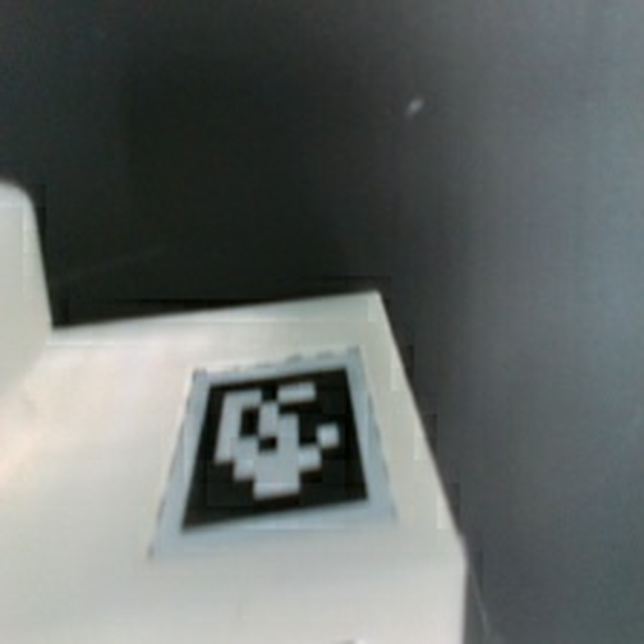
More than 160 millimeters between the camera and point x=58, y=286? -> no
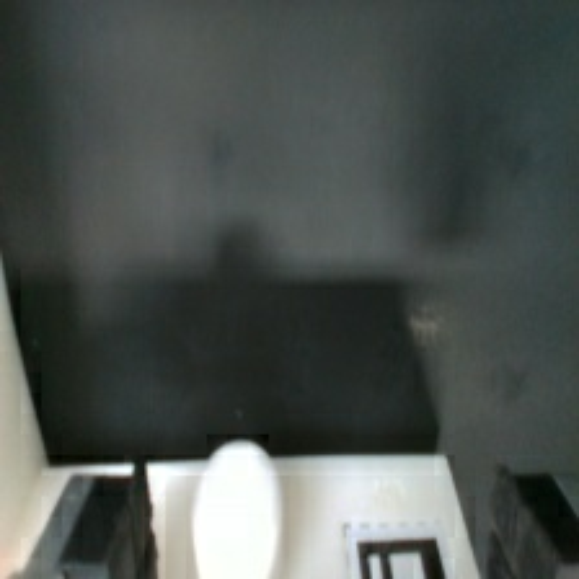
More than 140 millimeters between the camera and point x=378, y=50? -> no
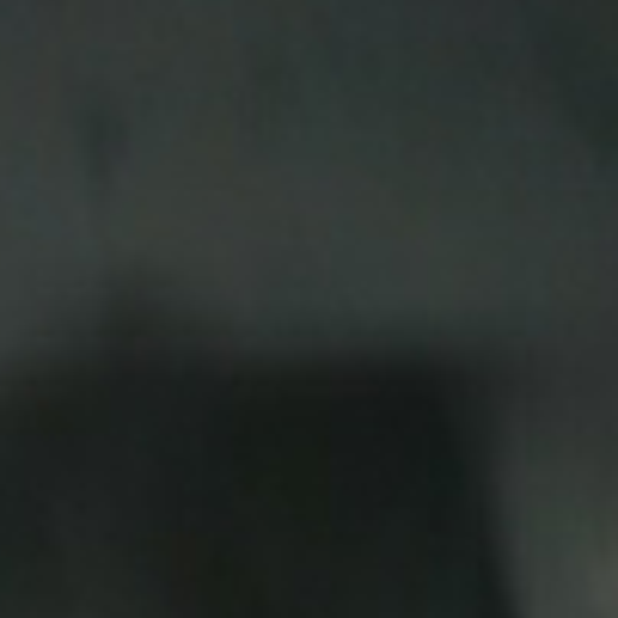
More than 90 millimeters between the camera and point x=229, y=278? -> yes
